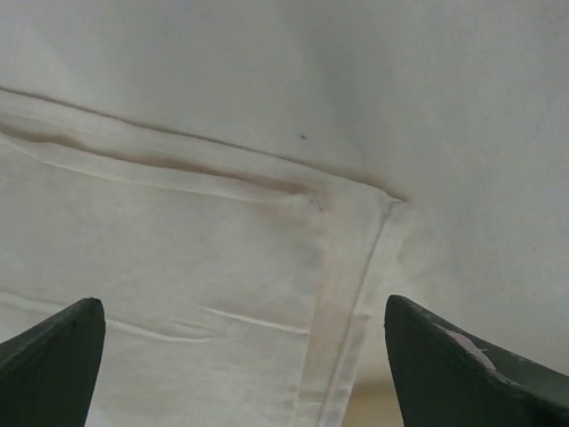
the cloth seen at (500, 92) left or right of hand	right
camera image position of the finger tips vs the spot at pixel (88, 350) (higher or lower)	higher
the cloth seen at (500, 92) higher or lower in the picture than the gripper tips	higher
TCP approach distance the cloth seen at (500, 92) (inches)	1.7
